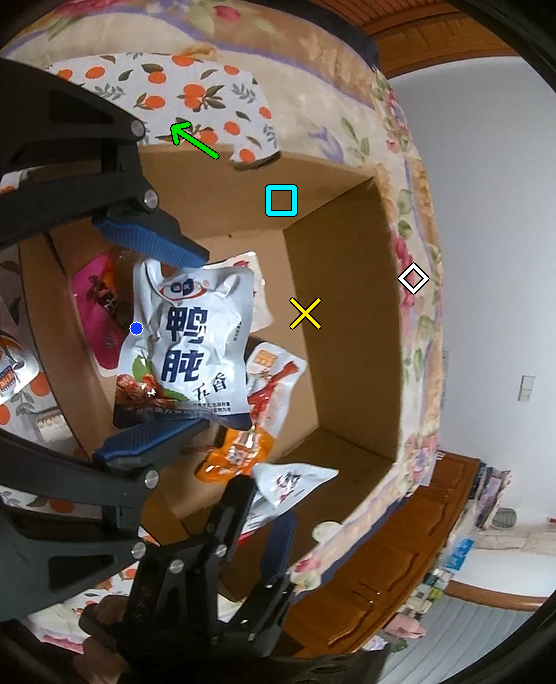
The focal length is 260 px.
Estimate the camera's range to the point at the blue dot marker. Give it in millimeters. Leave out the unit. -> 107
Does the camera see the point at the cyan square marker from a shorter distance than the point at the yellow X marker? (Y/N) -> Y
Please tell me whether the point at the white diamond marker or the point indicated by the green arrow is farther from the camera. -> point at the white diamond marker
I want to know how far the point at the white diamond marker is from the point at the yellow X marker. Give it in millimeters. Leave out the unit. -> 439
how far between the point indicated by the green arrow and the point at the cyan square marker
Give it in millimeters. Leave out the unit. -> 143
